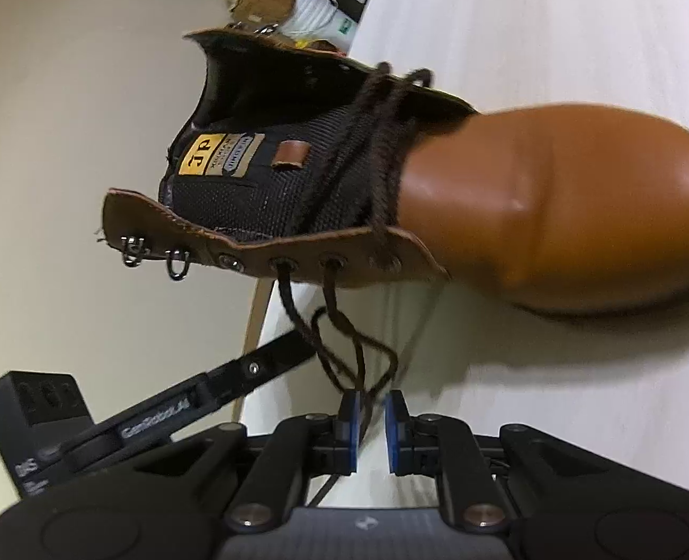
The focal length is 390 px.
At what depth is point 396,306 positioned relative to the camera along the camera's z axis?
0.812ft

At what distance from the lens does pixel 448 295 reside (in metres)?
0.22

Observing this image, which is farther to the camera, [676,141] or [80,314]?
[80,314]

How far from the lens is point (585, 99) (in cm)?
17.1

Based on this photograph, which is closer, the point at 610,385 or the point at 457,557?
the point at 457,557

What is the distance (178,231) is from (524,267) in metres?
0.12

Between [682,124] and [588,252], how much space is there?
0.11 m

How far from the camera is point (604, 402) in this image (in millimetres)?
128

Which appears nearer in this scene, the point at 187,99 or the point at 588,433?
the point at 588,433

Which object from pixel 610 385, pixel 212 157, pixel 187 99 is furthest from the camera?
pixel 187 99

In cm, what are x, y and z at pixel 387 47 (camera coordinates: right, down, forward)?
(4.1, -24.3, 35.7)

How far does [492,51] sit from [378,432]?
11.01 inches

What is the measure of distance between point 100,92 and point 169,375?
4.167 ft

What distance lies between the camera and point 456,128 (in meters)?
0.14

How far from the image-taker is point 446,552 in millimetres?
44

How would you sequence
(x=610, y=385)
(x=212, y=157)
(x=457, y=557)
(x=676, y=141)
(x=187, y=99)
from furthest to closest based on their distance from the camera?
(x=187, y=99) > (x=212, y=157) > (x=610, y=385) > (x=676, y=141) > (x=457, y=557)

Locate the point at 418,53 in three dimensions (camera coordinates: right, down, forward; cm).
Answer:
(6.4, -20.9, 31.2)

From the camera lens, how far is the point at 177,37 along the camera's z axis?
147.7 cm

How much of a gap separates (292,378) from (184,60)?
1774mm

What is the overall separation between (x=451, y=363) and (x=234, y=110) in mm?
173

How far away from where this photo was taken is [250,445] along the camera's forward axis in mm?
80

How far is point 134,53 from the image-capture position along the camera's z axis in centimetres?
137.0

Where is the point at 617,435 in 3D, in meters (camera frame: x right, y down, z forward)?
(0.108, 0.060, 0.118)
